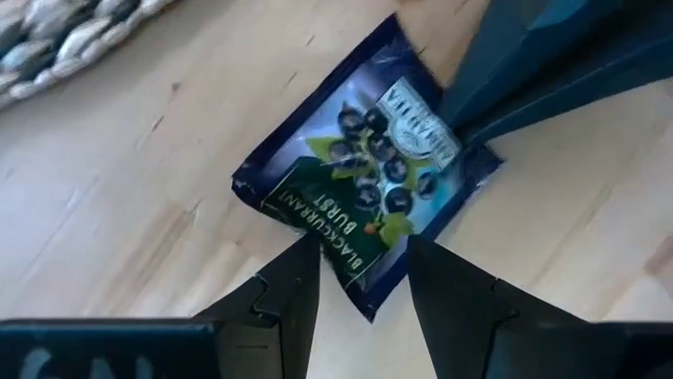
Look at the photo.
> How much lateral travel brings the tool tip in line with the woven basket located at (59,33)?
Left: 80 mm.
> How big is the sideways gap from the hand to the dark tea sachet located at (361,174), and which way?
Left: 3 mm.
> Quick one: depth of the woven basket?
84 mm.
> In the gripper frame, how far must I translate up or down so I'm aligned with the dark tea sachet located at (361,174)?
Up: 23 mm.
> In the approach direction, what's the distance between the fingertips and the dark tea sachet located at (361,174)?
9 mm.
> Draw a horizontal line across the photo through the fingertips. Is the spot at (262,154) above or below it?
Above.
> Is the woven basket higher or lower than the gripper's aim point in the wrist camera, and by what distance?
Up: 64 mm.
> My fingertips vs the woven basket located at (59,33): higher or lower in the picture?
Lower.
